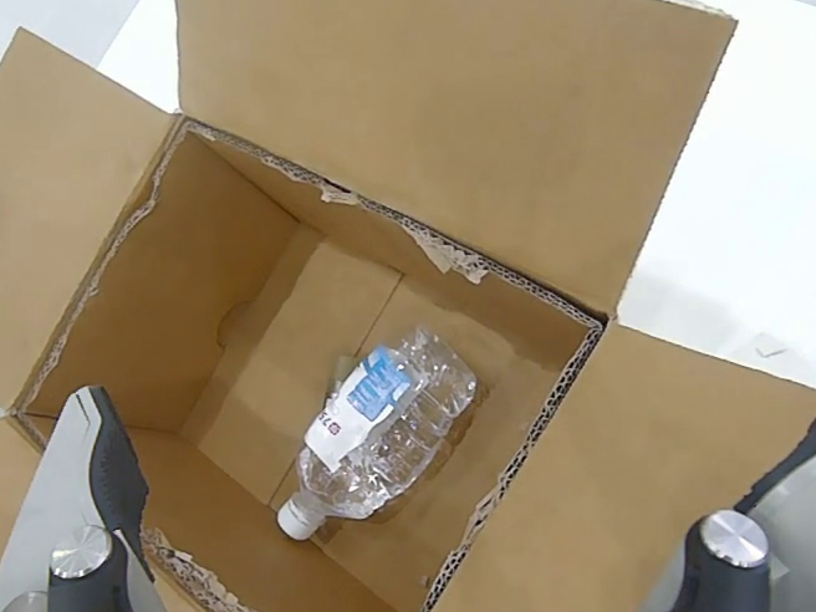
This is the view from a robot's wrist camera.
In this image, is the bottle near (x=384, y=426) narrower than 0.04 meters? Nope
Calculate the distance from the bottle near (x=384, y=426) to the cardboard box near (x=406, y=133). Use meters. No need to be exact. Roughly 0.21 meters
What's the z-distance of the bottle near (x=384, y=426) from the camera in meters? No need to be exact. Roughly 0.42 meters
